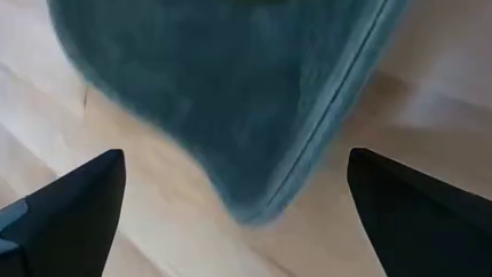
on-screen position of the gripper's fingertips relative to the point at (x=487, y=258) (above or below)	Above.
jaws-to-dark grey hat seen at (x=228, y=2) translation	Left 3 millimetres; up 42 millimetres; forward 65 millimetres.
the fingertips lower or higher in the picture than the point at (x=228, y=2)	Lower.
